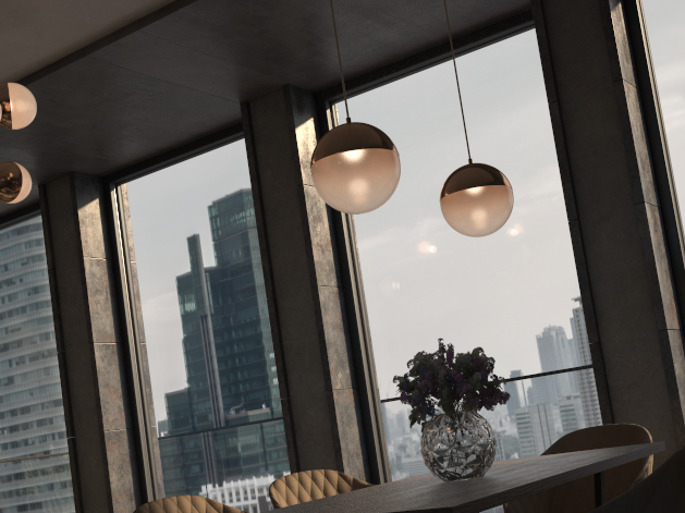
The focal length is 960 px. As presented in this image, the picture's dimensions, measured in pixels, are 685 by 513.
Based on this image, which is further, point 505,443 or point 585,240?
point 505,443

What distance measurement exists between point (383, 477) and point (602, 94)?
245 cm

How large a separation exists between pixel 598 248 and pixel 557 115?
0.69 meters

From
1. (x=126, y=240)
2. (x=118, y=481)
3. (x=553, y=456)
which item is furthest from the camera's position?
(x=126, y=240)

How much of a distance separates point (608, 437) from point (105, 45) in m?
3.07

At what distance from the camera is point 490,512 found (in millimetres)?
5095

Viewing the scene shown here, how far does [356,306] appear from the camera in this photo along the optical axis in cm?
567

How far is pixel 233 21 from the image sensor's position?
4816 millimetres

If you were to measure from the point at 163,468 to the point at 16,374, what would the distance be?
1694mm

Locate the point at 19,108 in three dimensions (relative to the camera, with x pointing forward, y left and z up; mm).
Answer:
(4052, 1323, 601)

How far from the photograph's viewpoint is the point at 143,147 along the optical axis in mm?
6482

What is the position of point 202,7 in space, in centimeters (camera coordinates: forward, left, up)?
(462, 65, 116)

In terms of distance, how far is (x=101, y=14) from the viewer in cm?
467

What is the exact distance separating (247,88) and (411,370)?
329 cm

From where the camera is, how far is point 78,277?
671 centimetres

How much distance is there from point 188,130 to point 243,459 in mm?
2133

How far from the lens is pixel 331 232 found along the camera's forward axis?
5732 millimetres

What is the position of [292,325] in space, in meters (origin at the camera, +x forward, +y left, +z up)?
(5.62, 0.29, -0.40)

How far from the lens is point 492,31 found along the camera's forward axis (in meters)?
5.26

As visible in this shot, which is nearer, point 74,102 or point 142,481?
point 74,102

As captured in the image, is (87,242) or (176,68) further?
(87,242)

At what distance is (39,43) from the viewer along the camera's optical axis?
487cm

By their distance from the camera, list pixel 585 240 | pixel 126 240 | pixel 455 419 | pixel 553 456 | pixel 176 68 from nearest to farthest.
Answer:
pixel 455 419 < pixel 553 456 < pixel 585 240 < pixel 176 68 < pixel 126 240
